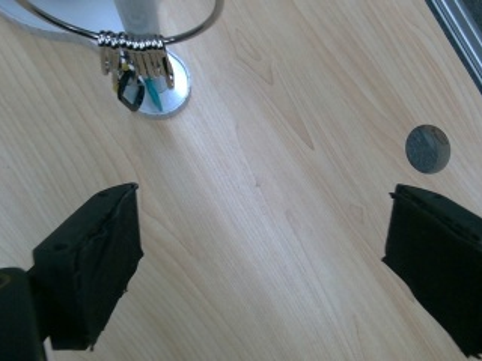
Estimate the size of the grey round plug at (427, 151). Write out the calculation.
True size ≈ 4.9 cm
Edges: (427, 125), (427, 173)
Apparent size = 173 - 125 = 48 px
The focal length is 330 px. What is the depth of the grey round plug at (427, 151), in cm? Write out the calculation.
Depth = focal length × true size / apparent size = 330 × 4.9 / 48 = 33.7 cm
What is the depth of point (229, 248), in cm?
28.8
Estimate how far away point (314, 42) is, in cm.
31.0
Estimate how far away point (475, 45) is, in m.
1.004
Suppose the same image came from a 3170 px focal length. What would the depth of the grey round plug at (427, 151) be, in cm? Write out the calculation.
Depth = focal length × true size / apparent size = 3170 × 4.9 / 48 = 323.6 cm
